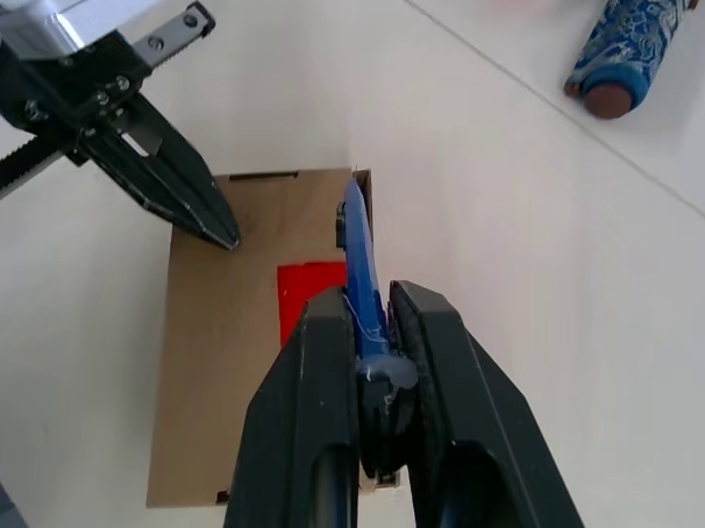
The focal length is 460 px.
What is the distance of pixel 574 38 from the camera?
0.342m

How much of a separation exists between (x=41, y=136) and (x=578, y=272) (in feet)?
0.921

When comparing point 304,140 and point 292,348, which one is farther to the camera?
point 304,140

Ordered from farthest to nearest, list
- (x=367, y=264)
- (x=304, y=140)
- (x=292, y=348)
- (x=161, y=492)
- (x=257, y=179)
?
(x=304, y=140) > (x=257, y=179) > (x=161, y=492) > (x=367, y=264) > (x=292, y=348)

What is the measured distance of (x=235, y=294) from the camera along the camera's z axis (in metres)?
0.207

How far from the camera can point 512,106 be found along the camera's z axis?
0.320m

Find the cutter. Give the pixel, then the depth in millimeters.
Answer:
[357, 265], 97 millimeters

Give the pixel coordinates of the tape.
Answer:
(304,301)

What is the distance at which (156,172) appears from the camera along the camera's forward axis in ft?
0.617

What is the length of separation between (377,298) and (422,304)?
0.010 metres

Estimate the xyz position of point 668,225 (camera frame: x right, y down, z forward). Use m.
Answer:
(0.197, -0.024, 0.284)

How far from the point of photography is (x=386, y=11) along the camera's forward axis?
0.356 meters

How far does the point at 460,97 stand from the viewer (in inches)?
12.75

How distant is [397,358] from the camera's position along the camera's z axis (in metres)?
0.073

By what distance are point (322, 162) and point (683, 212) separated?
23.2cm

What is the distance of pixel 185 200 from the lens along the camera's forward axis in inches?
7.64

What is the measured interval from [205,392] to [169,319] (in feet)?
0.122

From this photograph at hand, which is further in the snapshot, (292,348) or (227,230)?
(227,230)

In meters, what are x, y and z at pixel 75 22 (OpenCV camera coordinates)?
(-0.075, -0.065, 0.121)
